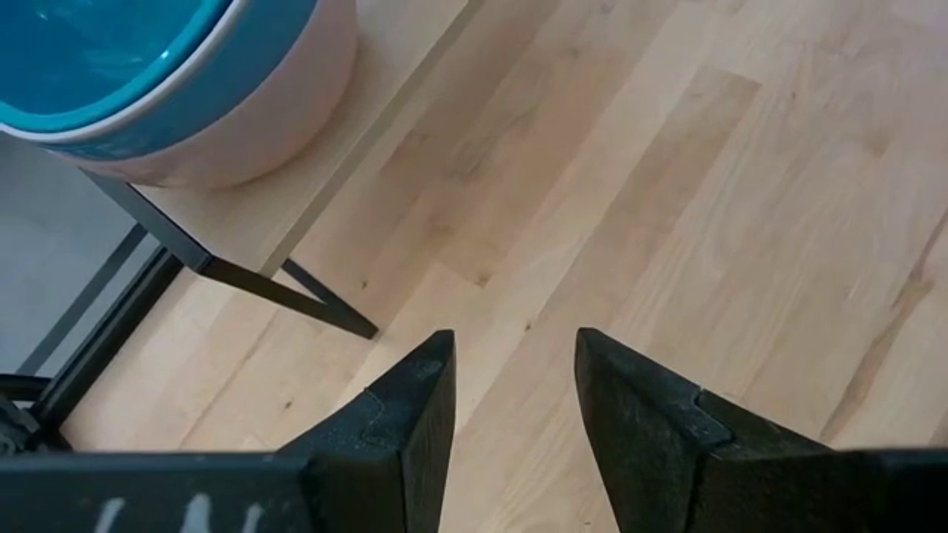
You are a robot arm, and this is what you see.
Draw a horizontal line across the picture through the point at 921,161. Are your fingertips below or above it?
below
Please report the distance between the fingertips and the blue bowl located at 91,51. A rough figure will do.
10 inches
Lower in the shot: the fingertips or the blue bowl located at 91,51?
the fingertips
